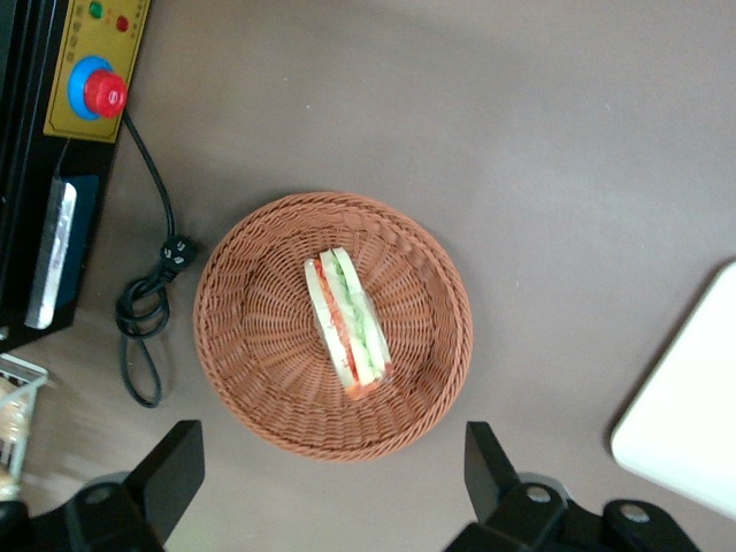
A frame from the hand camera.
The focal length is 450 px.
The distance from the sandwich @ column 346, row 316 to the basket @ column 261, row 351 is 149 mm.
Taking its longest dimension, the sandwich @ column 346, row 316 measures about 149 mm.
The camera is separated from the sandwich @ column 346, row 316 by 423 mm.
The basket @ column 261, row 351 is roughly 288 mm across.
